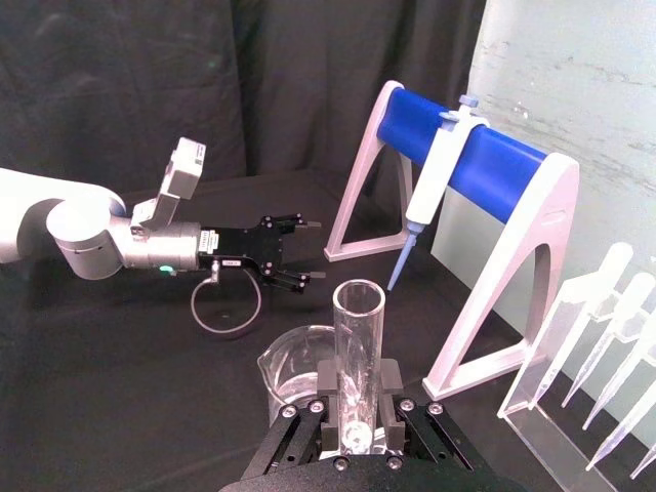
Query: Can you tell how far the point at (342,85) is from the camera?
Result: 844 millimetres
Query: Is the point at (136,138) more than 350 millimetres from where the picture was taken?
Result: yes
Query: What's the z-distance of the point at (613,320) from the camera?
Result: 313 millimetres
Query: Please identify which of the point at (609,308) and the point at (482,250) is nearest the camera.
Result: the point at (609,308)
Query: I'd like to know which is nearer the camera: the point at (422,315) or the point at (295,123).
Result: the point at (422,315)
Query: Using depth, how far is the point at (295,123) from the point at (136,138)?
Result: 319 millimetres
